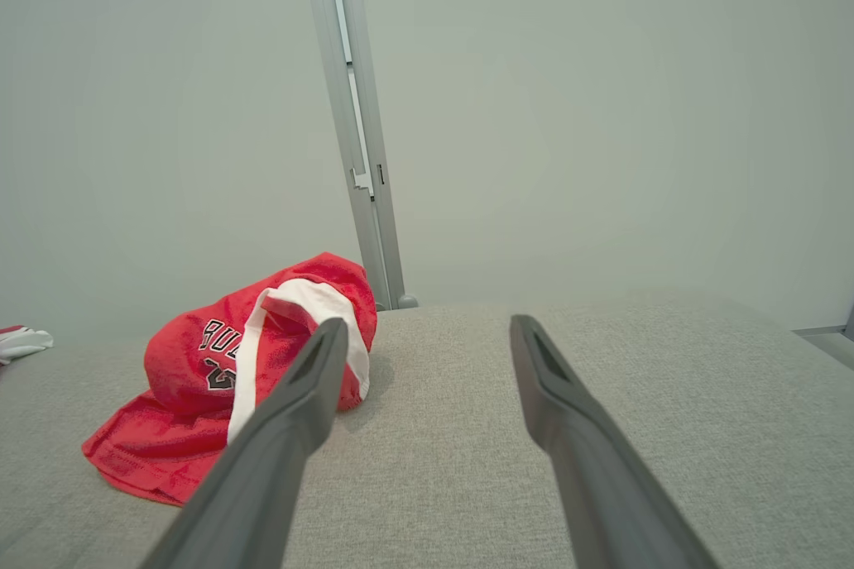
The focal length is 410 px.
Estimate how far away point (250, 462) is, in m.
0.07
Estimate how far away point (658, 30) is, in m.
0.63
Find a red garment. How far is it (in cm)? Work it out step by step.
Position in the image: (154, 449)
Edge pixels: (90, 460), (374, 300)
Size in pixels = √((374 − 90)² + (460 − 300)²) = 326 px
True size ≈ 23.4 cm
Distance = focal length × true size / size in pixels = 410 × 23.4 / 326 = 29.4 cm
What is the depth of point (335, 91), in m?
0.67
